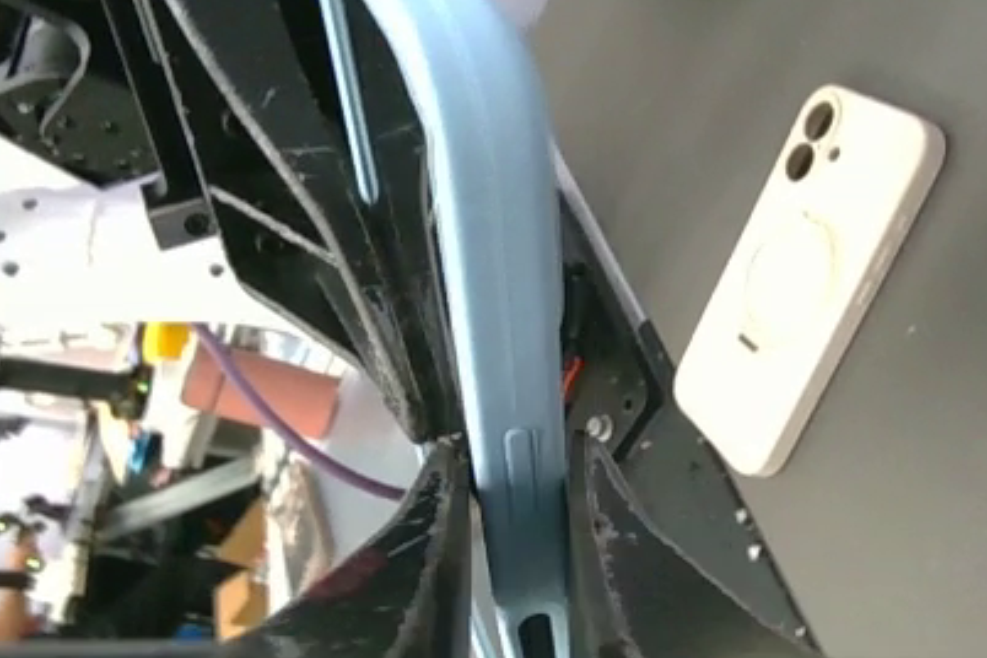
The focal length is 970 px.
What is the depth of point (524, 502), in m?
0.124
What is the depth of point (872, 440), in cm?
34.1
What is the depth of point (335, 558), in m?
0.814
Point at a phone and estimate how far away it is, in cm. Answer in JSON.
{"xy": [840, 200], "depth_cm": 36.4}
